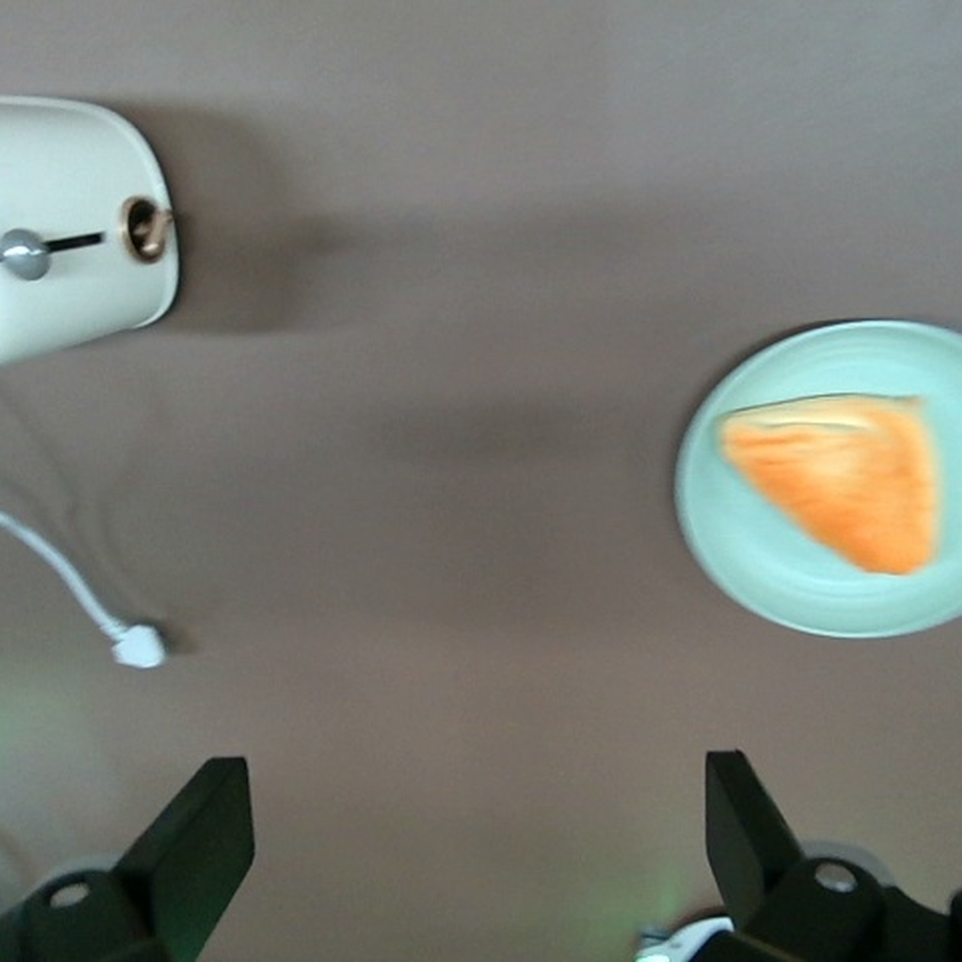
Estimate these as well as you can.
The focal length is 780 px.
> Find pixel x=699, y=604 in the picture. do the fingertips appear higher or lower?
In the picture, the fingertips appear lower than pixel x=699, y=604.
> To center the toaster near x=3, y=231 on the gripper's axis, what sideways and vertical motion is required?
Move 250 mm left and 147 mm up.
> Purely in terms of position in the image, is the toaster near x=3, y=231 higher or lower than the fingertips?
The toaster near x=3, y=231 is higher in the image.
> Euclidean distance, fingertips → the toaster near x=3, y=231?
Close to 375 mm.
